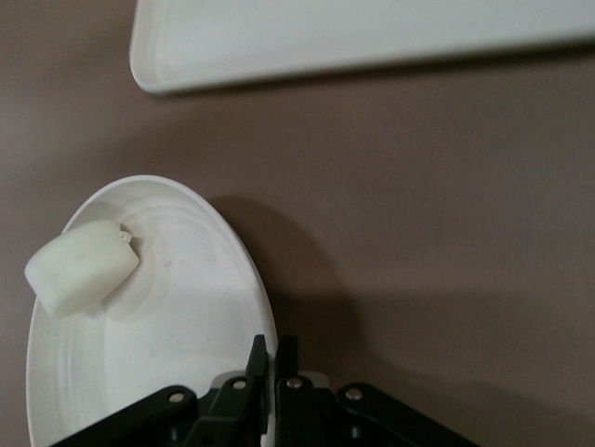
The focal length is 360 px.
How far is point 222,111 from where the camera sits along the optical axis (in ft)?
0.746

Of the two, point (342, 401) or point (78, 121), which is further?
point (78, 121)

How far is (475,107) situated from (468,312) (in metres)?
0.087

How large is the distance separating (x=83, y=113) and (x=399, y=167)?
29.1 cm

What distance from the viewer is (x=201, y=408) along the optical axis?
0.371ft

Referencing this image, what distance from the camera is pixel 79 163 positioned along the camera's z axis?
0.312 meters

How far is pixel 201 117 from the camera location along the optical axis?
0.237 m

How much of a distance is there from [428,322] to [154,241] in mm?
157

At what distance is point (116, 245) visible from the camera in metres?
0.211

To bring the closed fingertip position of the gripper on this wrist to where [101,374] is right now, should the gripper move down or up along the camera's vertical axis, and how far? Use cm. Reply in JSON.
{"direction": "down", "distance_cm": 3.5}

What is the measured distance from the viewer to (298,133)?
197 mm

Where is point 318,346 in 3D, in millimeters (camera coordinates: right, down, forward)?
(9, 61, 179)

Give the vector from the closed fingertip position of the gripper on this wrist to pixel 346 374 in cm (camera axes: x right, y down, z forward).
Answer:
(3.3, 1.1, 0.7)

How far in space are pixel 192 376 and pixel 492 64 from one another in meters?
0.209

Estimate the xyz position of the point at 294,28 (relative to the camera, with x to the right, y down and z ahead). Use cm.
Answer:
(-0.3, -11.0, 20.0)

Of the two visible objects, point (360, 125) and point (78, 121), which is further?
point (78, 121)

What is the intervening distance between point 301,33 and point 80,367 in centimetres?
24.3

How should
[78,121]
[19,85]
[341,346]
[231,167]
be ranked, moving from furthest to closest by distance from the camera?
[19,85], [78,121], [231,167], [341,346]

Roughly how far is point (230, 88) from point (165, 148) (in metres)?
0.067

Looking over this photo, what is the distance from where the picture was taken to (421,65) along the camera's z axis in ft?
0.542

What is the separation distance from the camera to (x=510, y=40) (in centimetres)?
14.4

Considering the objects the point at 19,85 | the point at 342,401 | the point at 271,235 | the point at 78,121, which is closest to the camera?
the point at 342,401

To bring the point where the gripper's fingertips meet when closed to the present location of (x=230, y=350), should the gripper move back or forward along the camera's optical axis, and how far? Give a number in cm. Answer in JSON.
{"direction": "forward", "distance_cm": 2.1}

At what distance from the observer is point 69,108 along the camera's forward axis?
0.330 m

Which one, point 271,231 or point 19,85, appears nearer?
point 271,231

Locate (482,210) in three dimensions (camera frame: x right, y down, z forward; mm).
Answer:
(75, -6, 148)

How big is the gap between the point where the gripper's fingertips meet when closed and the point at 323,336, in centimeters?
2.7
